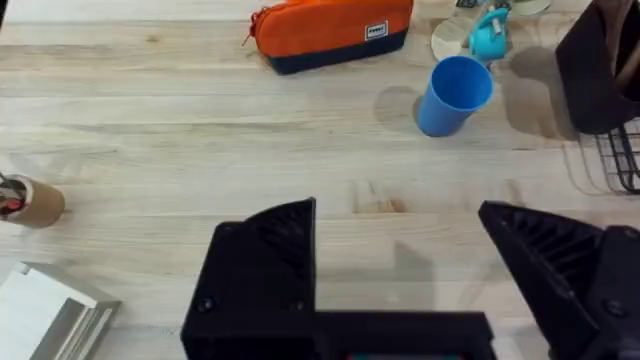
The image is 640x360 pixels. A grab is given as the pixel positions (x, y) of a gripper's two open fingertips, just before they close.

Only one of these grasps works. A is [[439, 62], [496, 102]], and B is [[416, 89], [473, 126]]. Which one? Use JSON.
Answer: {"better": "B", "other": "misses"}

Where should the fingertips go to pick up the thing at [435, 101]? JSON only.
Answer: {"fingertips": [[415, 92], [470, 128]]}

